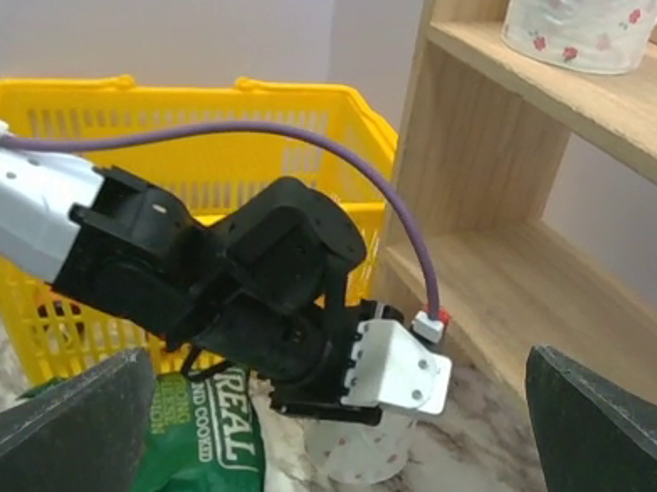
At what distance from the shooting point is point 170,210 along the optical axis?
0.403 metres

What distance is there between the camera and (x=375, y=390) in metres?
0.412

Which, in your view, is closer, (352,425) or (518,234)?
(352,425)

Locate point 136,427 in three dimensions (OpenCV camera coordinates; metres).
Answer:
(-0.041, 0.039, 0.140)

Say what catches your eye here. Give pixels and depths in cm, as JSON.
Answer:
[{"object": "roll", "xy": [367, 442], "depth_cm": 54.2}]

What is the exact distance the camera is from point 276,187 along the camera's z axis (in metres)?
0.395

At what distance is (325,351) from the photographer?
0.454 m

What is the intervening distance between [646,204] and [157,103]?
1.928 feet

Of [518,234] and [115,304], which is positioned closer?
[115,304]

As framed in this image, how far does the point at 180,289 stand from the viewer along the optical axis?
385mm

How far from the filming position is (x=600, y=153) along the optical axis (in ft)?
2.370

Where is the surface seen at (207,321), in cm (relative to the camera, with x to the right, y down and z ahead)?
(-7.3, 4.6, 40.5)

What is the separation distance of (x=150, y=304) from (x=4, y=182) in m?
0.100

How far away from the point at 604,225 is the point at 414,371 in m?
0.435

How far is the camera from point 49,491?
0.101 metres

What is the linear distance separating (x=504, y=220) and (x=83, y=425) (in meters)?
0.629

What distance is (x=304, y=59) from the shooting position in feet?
3.442

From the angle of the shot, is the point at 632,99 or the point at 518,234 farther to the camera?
the point at 518,234
